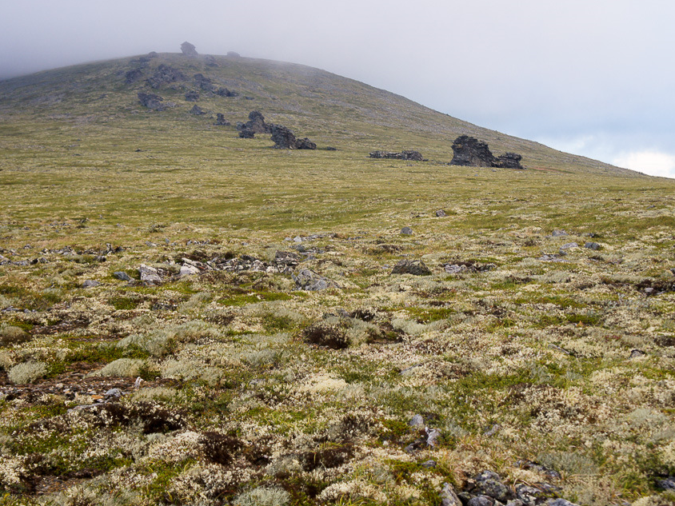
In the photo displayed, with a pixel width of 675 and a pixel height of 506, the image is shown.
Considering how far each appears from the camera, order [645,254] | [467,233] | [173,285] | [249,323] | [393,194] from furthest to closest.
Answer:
[393,194] > [467,233] > [645,254] > [173,285] > [249,323]

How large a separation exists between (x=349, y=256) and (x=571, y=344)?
69.0 ft

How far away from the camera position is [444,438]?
359 inches

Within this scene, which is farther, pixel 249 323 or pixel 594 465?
pixel 249 323

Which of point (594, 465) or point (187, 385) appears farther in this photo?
point (187, 385)

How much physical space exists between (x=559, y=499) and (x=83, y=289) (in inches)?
893

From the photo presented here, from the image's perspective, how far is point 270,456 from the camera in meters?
8.43

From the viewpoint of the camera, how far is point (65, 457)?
8.00 metres

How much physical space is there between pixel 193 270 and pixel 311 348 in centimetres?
1465

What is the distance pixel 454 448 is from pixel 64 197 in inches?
3285

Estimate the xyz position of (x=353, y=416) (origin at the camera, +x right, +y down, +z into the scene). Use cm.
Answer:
(40, 412, 987)

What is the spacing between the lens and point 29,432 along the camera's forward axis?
27.9 feet

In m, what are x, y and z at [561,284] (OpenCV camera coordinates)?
(12.13, 1.71, 21.98)

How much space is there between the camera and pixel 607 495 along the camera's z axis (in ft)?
23.4

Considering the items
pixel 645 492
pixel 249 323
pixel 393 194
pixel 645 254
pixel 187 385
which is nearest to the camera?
pixel 645 492

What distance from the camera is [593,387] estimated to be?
10.7 metres

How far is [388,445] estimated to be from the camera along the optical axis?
8.83 metres

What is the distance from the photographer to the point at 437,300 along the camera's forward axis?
2040 cm

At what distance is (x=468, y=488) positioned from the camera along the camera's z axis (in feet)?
24.8

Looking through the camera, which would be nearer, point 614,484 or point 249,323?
point 614,484

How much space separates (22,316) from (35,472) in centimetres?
1200

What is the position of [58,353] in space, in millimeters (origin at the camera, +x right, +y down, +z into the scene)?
(-9337, 3374, 12683)

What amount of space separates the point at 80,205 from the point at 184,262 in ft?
159
